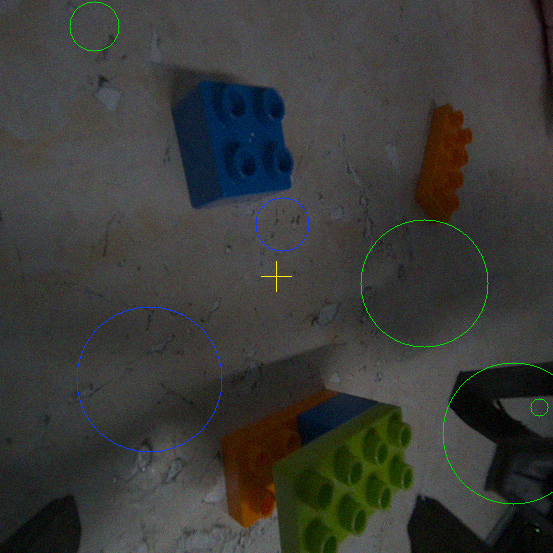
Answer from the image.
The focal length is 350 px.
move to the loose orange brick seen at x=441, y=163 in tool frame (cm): right by 12.1; up by 6.9; forward by 17.4
